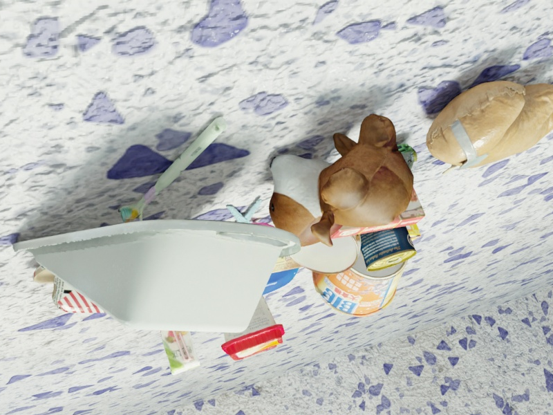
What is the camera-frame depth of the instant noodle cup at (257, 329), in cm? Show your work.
Opposite edges: (267, 305), (223, 350)
Real size parallel to the image plane: about 11.7 cm
Size in the image = sqrt((267 - 223)^2 + (350 - 305)^2) = 63 px
Focal length: about 630 px
Depth = focal length * real size / size in the image = 630 * 11.7 / 63 = 117.0 cm
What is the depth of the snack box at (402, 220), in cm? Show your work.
Opposite edges: (331, 238), (419, 199)
Real size parallel to the image plane: about 12.9 cm
Size in the image = sqrt((419 - 331)^2 + (238 - 199)^2) = 96 px
Depth = focal length * real size / size in the image = 630 * 12.9 / 96 = 84.7 cm
